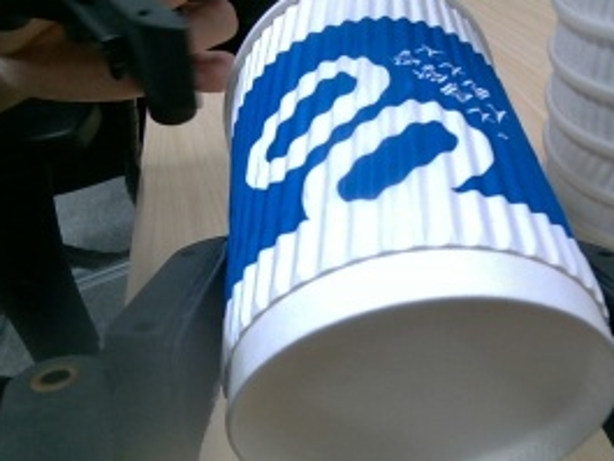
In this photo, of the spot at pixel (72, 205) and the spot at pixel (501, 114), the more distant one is the spot at pixel (72, 205).
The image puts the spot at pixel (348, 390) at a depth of 6.5 centimeters.
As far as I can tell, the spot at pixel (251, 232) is 7.1 centimeters from the camera.
